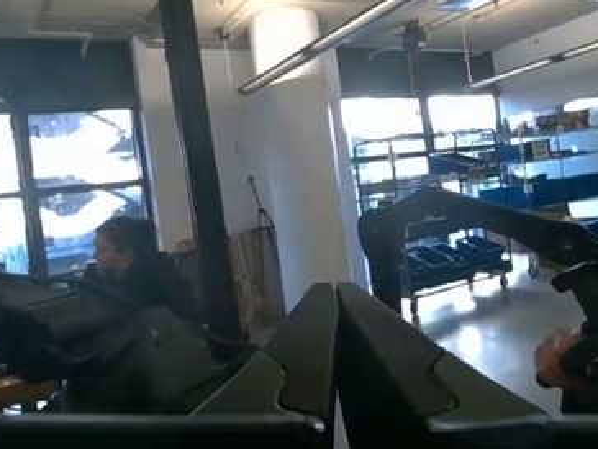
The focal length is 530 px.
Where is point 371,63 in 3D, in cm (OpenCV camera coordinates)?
(74.5, -167.4, 545.9)

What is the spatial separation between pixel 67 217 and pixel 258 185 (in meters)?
1.684

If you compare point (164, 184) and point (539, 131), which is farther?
point (539, 131)

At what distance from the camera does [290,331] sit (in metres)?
0.081

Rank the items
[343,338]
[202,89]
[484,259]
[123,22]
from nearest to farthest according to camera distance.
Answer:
[343,338] → [202,89] → [123,22] → [484,259]

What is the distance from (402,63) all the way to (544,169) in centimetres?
188.4

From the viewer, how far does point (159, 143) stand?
181.30 inches

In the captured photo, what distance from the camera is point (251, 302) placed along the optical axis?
4.921m

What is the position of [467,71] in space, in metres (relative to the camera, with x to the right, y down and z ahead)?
(1.891, -1.719, 5.908)

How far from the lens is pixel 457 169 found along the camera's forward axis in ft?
18.433

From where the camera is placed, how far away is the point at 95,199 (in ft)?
14.580

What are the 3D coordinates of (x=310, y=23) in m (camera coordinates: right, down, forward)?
(0.099, -1.763, 4.601)

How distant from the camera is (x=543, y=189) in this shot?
560.0cm

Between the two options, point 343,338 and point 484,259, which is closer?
point 343,338

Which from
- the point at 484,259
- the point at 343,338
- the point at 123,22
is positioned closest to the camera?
the point at 343,338

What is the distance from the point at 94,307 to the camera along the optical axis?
1.413ft

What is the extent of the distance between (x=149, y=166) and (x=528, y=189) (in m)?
3.864

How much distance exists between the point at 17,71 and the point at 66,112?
0.494 metres

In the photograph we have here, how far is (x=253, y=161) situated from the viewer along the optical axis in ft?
16.438

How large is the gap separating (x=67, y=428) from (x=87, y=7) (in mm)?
4710

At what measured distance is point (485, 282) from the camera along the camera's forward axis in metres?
5.170

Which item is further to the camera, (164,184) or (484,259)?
(484,259)

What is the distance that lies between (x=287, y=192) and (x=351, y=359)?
473.9 cm
